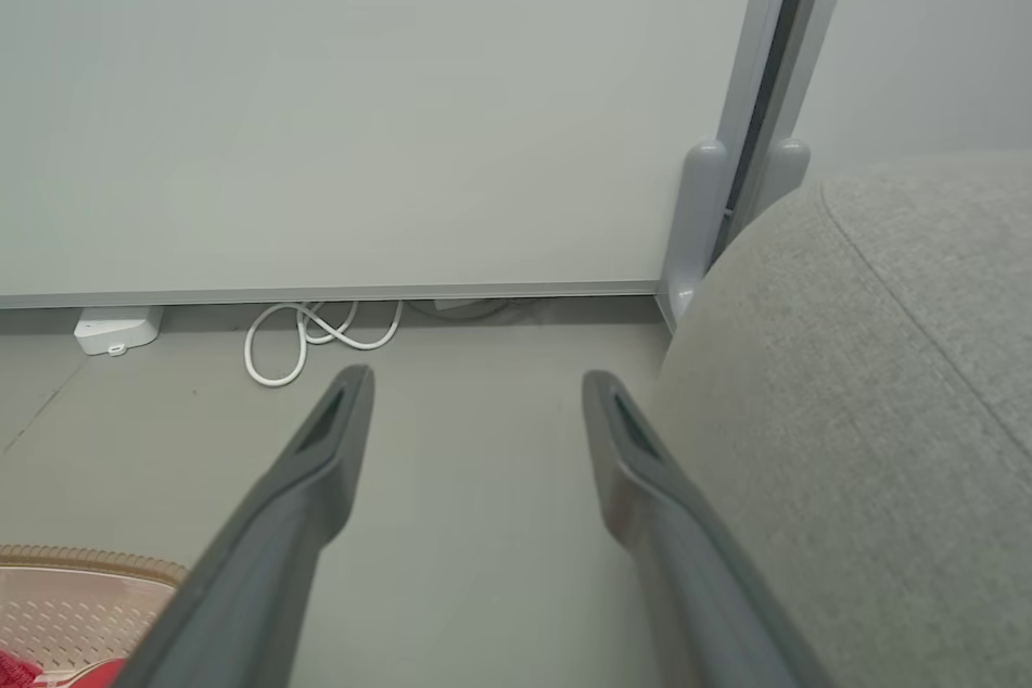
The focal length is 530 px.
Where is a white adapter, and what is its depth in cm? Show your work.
Location: (116, 331)
Endpoints: (74, 330), (158, 330)
Size in pixels = 158 - 74 = 84 px
Physical size ≈ 10.3 cm
Depth = focal length × physical size / size in pixels = 530 × 10.3 / 84 = 65.0 cm
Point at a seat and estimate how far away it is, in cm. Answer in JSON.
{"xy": [930, 404], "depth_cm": 14.8}
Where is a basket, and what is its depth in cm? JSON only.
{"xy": [10, 560], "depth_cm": 30.9}
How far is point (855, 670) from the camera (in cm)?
14.0
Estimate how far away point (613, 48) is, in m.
0.456
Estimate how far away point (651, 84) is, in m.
0.475
